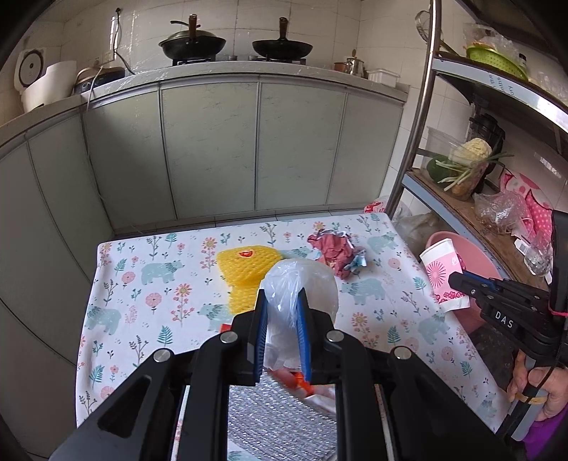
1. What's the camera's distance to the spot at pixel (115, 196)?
Roughly 80.6 centimeters from the viewpoint.
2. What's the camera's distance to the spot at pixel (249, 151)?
Roughly 91.3 centimeters from the viewpoint.
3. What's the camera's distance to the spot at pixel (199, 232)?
Roughly 31.8 centimeters from the viewpoint.
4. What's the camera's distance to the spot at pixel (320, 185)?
Roughly 113.7 centimeters from the viewpoint.
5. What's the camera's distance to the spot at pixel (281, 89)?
Roughly 76.8 centimeters from the viewpoint.
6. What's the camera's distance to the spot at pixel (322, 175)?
Roughly 109.7 centimeters from the viewpoint.
